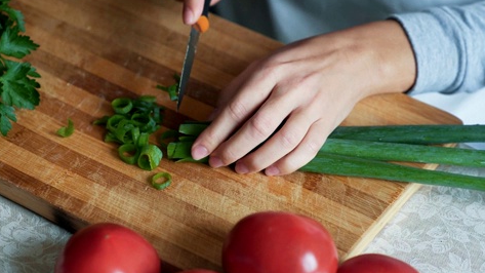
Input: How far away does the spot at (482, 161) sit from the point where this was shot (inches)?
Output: About 34.8 inches.
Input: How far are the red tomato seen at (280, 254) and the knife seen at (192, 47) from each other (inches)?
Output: About 9.2 inches.
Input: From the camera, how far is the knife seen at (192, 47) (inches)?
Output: About 36.5 inches.
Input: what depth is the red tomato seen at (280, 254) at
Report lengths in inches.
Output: About 29.9 inches.
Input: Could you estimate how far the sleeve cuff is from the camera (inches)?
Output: About 37.8 inches.
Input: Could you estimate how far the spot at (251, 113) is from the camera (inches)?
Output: About 35.2 inches.
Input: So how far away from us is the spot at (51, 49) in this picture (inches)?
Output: About 39.8 inches.
